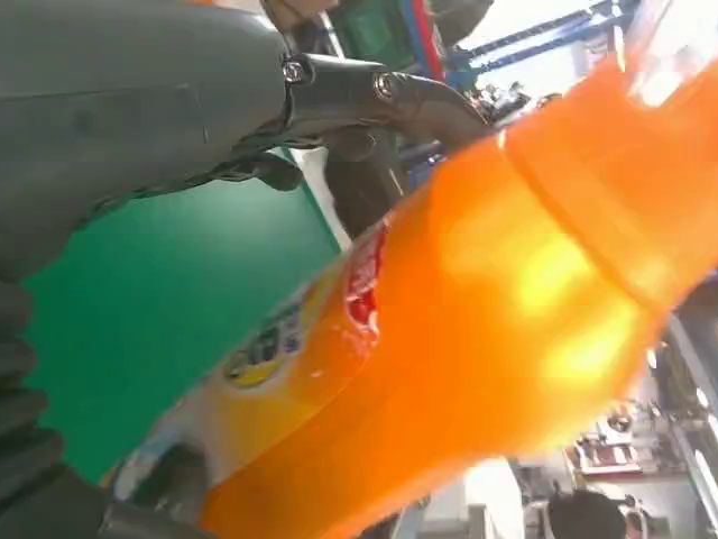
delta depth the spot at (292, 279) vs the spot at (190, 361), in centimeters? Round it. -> The gap is 22 cm.
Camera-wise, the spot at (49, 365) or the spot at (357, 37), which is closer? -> The spot at (49, 365) is closer.
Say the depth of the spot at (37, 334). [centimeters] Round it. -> Somewhere near 34 cm.
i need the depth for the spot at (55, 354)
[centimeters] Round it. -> About 35 cm from the camera.
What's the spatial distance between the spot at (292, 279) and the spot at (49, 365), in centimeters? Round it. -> ~38 cm
